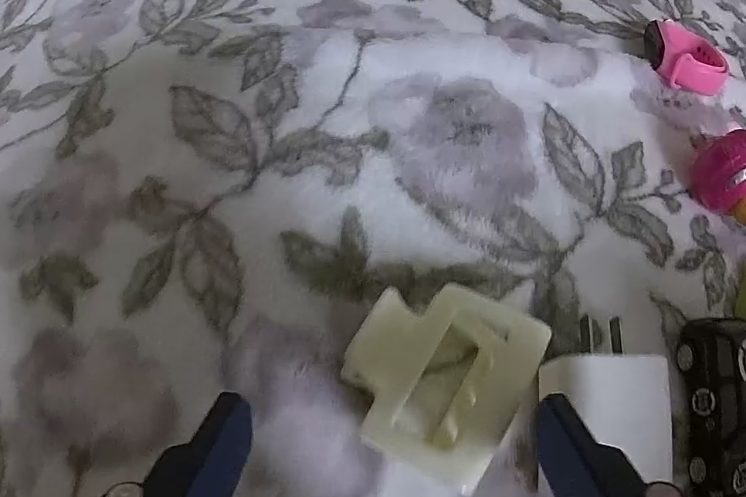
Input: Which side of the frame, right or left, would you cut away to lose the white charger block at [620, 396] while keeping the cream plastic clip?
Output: right
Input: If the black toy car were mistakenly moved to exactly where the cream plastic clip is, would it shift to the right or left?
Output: left
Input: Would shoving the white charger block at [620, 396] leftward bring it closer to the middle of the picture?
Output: yes
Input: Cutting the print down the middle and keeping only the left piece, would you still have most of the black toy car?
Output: no
